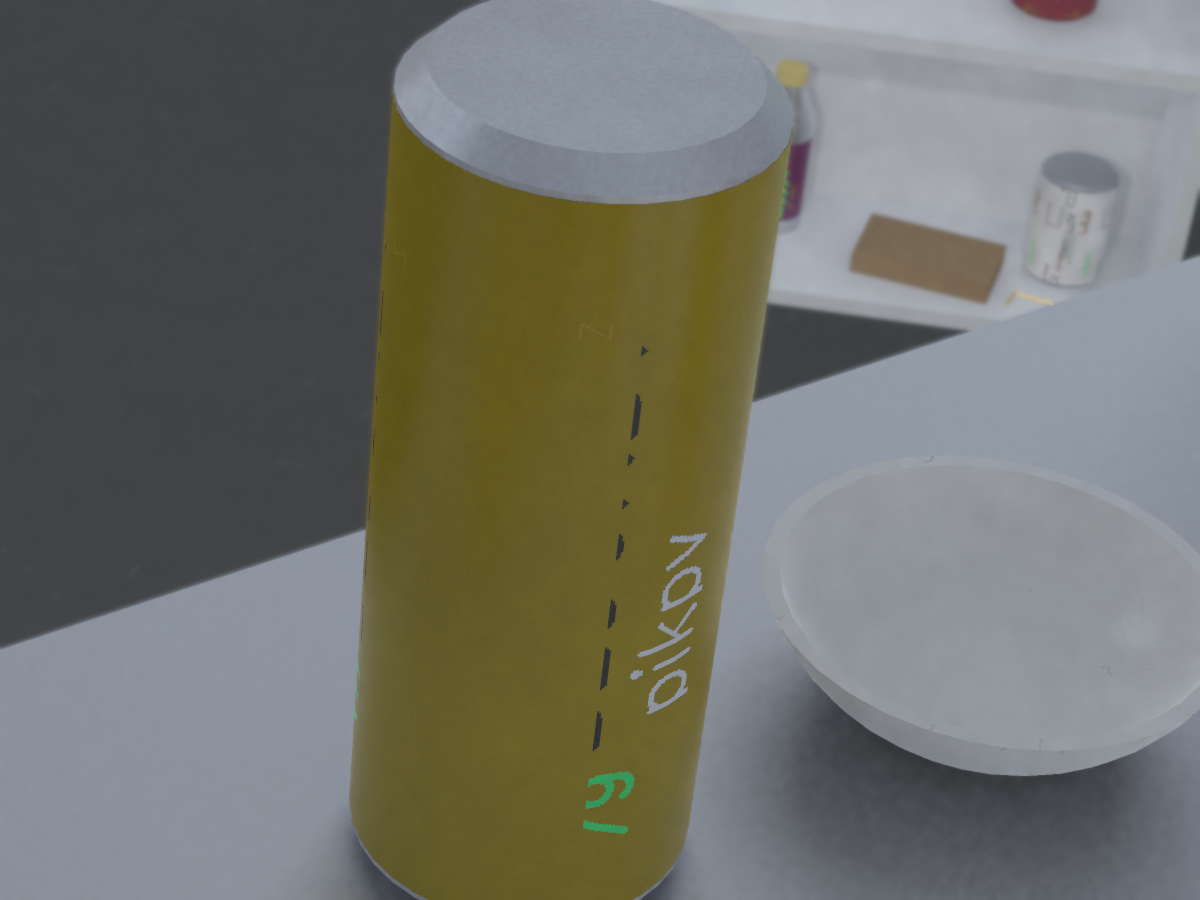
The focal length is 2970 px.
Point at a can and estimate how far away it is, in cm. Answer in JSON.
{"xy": [557, 440], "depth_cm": 39.2}
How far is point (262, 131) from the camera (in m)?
2.939
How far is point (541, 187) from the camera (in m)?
0.371
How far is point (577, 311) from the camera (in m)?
0.380
